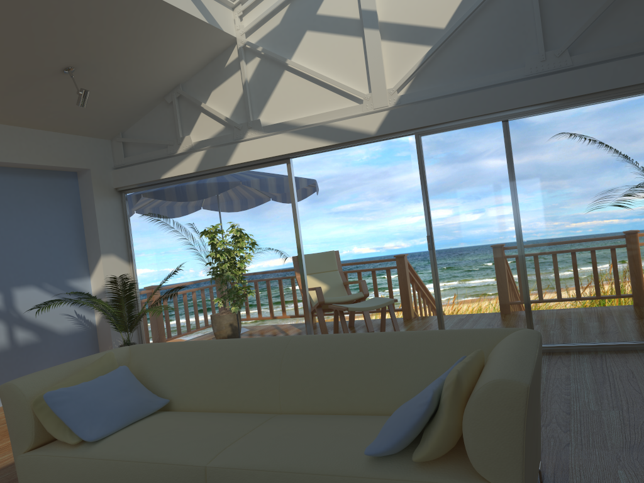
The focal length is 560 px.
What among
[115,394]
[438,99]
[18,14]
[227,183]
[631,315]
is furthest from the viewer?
[227,183]

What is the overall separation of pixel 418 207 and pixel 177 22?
7464 mm

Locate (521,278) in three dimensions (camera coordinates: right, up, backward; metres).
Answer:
(1.65, -0.31, -4.62)

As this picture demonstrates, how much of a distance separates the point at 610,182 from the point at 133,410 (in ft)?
12.3

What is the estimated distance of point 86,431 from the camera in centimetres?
252

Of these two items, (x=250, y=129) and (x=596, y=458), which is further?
(x=250, y=129)

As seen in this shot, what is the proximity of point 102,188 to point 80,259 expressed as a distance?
32.0 inches

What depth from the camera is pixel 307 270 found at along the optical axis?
23.0 feet

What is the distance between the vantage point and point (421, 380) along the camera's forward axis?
8.03 feet

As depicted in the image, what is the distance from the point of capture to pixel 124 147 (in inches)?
249

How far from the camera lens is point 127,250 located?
20.9 feet

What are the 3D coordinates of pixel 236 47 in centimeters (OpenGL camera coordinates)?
(-87, 196, -565)

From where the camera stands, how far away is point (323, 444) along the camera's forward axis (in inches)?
84.0

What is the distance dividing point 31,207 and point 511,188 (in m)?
4.55

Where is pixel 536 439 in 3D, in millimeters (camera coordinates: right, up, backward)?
(770, -712, -2006)

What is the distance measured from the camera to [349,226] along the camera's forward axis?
38.7ft

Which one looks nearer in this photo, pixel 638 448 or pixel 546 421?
pixel 638 448

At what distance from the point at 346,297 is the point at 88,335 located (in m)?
2.85

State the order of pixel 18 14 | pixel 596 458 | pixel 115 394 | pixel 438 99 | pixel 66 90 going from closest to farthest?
pixel 596 458 → pixel 115 394 → pixel 18 14 → pixel 438 99 → pixel 66 90

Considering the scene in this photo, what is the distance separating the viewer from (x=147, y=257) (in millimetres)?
6298

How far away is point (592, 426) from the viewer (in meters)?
2.92

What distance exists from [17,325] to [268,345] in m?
3.52

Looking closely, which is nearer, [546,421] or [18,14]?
[546,421]
